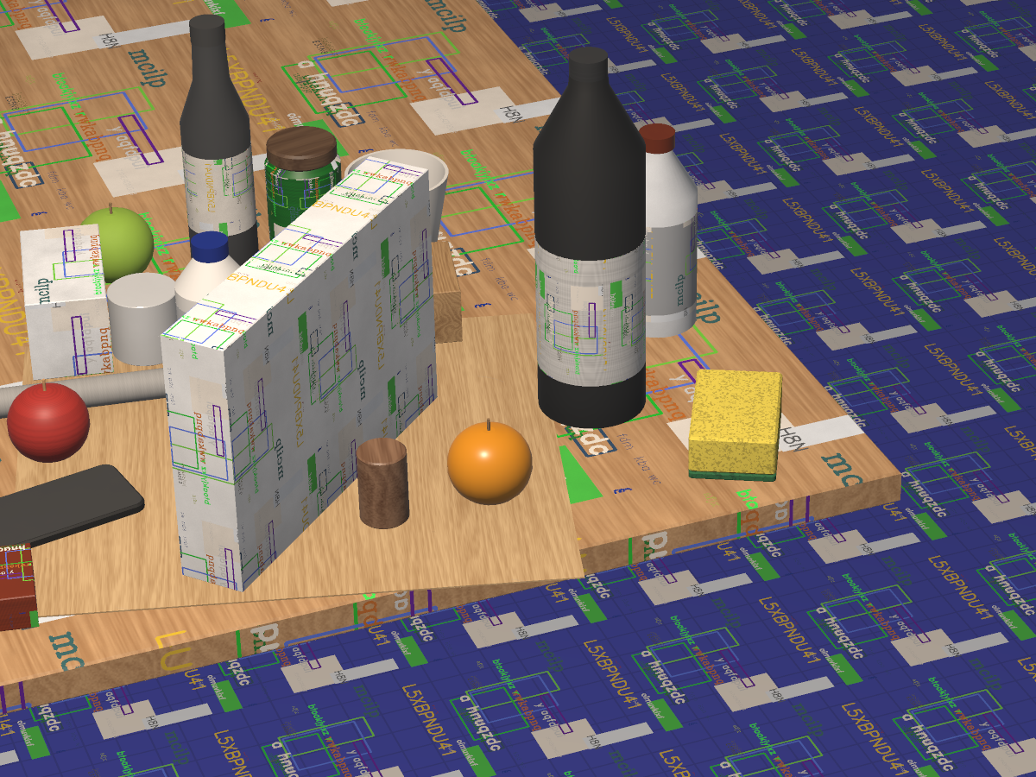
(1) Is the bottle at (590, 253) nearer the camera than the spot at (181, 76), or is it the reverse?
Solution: The bottle at (590, 253)
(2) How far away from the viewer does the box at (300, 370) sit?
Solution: About 241 cm
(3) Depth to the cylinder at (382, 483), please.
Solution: About 246 cm
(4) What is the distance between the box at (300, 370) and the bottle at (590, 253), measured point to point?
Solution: About 26 cm
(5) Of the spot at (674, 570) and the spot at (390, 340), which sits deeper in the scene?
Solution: The spot at (674, 570)
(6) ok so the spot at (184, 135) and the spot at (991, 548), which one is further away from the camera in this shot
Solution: The spot at (991, 548)
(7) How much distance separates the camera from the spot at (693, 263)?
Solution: About 270 cm
